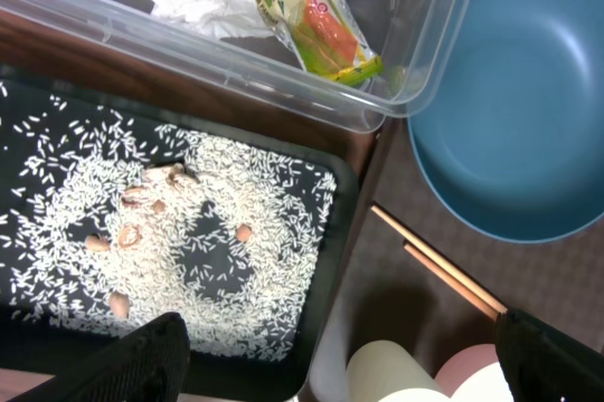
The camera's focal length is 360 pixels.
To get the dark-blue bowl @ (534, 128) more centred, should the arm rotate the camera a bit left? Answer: No
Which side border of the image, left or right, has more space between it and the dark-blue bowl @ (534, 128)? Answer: Left
